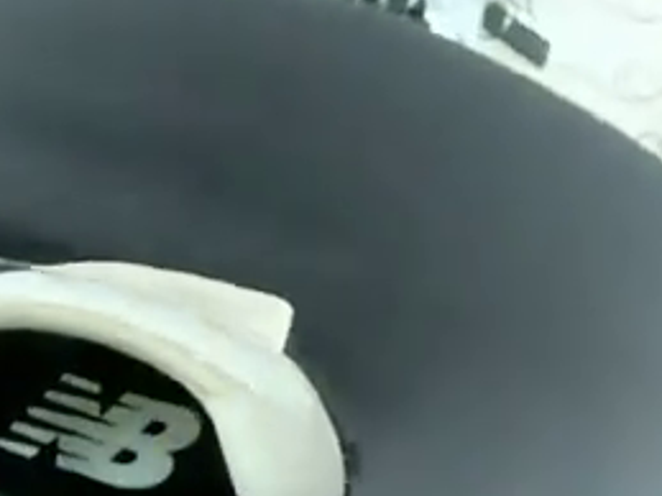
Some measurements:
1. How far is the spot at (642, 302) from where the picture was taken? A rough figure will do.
approx. 9 inches
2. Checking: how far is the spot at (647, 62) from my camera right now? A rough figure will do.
approx. 47 inches
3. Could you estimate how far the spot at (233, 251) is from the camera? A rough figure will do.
approx. 7 inches
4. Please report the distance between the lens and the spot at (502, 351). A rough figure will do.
approx. 8 inches
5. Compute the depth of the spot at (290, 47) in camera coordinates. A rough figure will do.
approx. 8 inches
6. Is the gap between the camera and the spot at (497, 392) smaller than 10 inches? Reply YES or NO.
YES
